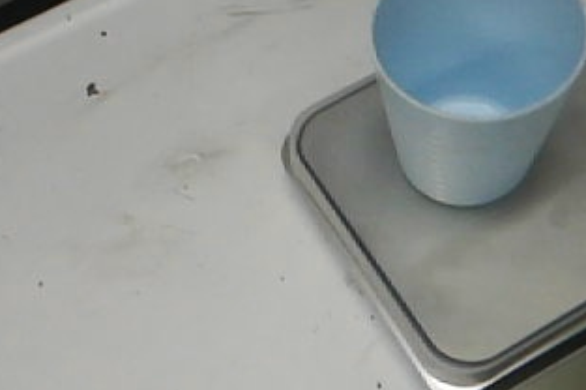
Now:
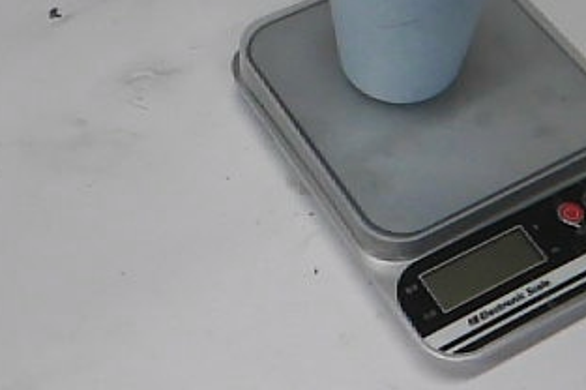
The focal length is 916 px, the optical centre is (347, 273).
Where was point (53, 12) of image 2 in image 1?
[90, 88]
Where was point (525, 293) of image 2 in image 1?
out of view
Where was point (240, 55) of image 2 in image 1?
[290, 146]
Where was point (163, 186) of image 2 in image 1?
[215, 291]
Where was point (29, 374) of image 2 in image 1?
out of view
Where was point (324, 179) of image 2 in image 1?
[385, 297]
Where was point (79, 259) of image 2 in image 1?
[131, 380]
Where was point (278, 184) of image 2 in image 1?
[335, 284]
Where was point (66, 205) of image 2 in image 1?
[115, 317]
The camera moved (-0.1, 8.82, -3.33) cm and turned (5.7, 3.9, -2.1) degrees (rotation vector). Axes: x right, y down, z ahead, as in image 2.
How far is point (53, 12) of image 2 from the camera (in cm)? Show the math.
Match in image 1: (90, 88)
Lens distortion: small
Without the rotation = (90, 88) rotated by (-5.7, -3.9, 2.1) degrees = (31, 168)
Parallax in y = 168 − 12 = 156 px
Pixels from centre = 168 − 273 = -105 px
Depth = (focal length × move down − pixels from centre × move ahead) ÷ parallax = (916 × 8.82 − (-105) × (-3.33)) ÷ 156 = (8079.12 − 349.65) ÷ 156 = 7729.47 ÷ 156 = 49.5 cm
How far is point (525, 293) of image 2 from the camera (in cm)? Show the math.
Match in image 1: out of view, so can't triangulate
Estimated depth ≈ 39.0 cm
